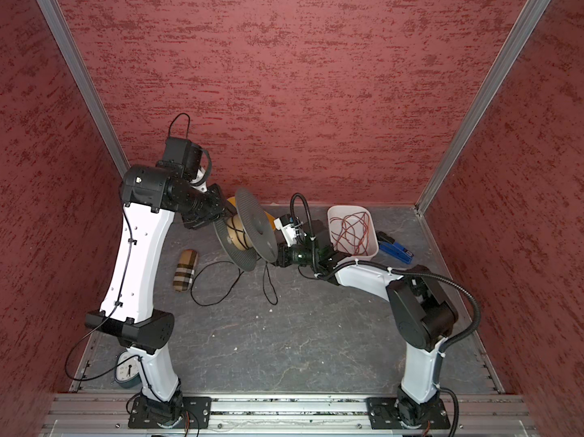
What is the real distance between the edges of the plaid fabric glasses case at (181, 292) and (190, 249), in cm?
16.3
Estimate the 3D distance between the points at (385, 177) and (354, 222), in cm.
21.4
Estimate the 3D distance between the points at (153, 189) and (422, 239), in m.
1.036
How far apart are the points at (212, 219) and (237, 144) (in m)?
0.502
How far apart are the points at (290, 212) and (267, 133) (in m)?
0.346
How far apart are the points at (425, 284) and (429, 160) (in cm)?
74.0
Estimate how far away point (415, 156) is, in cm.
108.3
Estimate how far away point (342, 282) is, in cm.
70.0
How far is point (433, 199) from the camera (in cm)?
120.4
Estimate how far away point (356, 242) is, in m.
1.110
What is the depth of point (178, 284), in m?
0.966
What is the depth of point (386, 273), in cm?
57.6
